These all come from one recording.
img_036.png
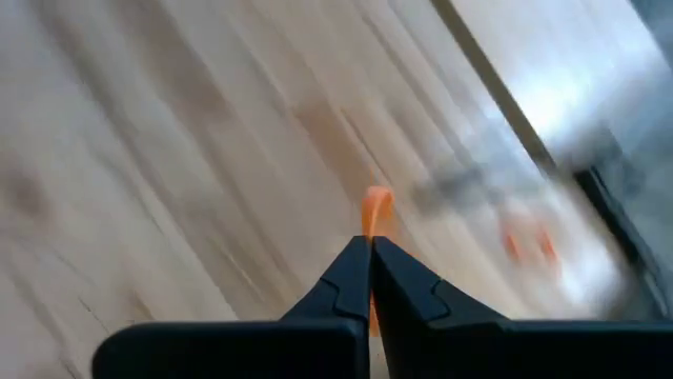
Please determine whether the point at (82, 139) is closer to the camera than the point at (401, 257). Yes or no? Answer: no
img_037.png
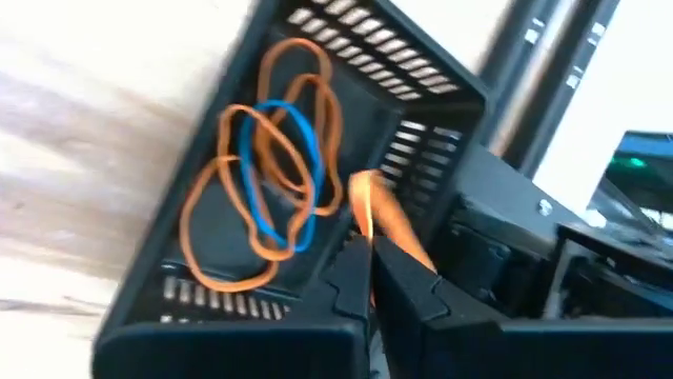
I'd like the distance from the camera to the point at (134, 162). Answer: Seen from the camera, the point at (134, 162) lies at a depth of 15 centimeters.
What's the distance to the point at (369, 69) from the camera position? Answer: The depth of the point at (369, 69) is 18 centimeters.
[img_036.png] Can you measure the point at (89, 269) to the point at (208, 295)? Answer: From the point at (89, 269) to the point at (208, 295) it is 8 centimeters.
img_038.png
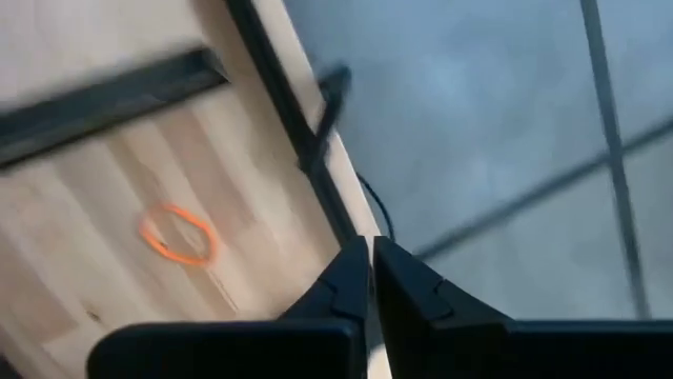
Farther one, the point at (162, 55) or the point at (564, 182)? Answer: Comparing the point at (564, 182) and the point at (162, 55), the more distant object is the point at (564, 182).
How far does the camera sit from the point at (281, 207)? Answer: The camera sees the point at (281, 207) at a depth of 32 centimeters.
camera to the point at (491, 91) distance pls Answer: The range from the camera to the point at (491, 91) is 116 centimeters.
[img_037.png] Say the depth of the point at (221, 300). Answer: The distance from the camera to the point at (221, 300) is 17 centimeters.
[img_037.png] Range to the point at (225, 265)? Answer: The point at (225, 265) is at a depth of 18 centimeters.
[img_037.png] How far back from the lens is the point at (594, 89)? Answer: The camera is separated from the point at (594, 89) by 28 centimeters.
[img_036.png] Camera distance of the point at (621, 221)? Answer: The distance from the camera to the point at (621, 221) is 44 centimeters.
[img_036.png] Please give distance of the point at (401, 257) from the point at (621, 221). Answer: The straight-line distance between the point at (401, 257) and the point at (621, 221) is 50 centimeters.
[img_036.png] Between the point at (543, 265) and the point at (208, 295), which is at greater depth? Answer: Seen from the camera, of the point at (543, 265) and the point at (208, 295) the further one is the point at (543, 265).
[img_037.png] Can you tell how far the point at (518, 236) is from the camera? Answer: The camera is separated from the point at (518, 236) by 17 centimeters.
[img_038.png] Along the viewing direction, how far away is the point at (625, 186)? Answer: The picture puts the point at (625, 186) at a depth of 139 centimeters.
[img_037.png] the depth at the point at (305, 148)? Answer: The point at (305, 148) appears at a camera distance of 18 centimeters.
